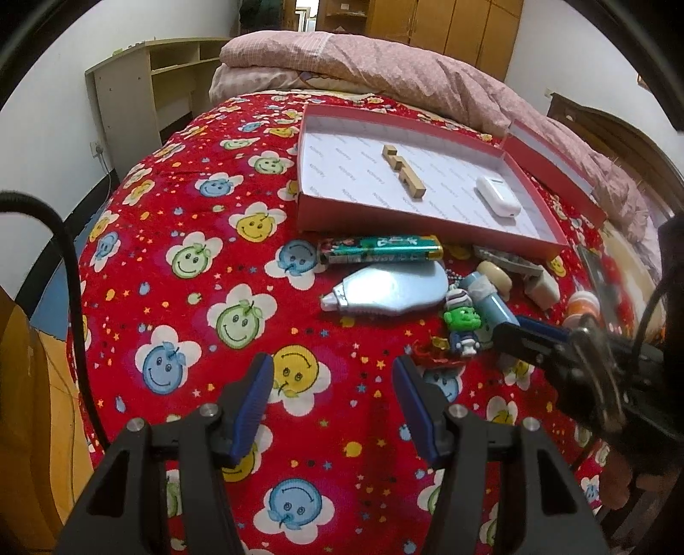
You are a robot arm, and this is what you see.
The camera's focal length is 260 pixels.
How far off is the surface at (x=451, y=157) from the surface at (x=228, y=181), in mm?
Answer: 267 mm
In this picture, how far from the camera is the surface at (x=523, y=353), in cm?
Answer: 12.1 cm
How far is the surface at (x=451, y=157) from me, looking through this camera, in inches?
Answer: 10.9 in
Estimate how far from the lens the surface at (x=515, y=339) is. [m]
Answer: 0.127 m
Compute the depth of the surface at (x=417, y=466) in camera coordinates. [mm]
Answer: 115 mm
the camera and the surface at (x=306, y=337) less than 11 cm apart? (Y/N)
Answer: N
